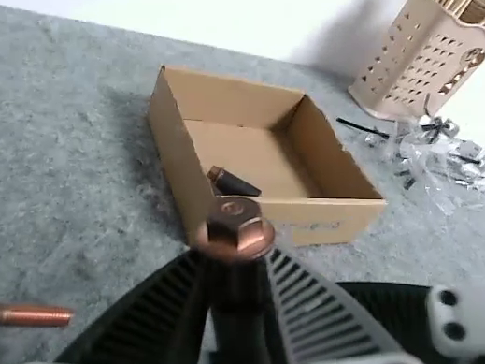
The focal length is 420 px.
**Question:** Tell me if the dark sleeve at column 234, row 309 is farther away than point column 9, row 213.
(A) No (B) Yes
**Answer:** A

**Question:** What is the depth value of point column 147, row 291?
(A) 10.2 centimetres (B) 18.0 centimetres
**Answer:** A

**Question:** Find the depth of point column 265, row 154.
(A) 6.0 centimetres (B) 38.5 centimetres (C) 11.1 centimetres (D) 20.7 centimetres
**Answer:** B

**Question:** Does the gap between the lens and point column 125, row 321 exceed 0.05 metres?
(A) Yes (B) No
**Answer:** A

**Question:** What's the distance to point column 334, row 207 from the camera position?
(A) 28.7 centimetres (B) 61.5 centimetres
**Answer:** A

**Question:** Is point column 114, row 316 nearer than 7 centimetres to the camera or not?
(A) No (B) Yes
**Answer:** A

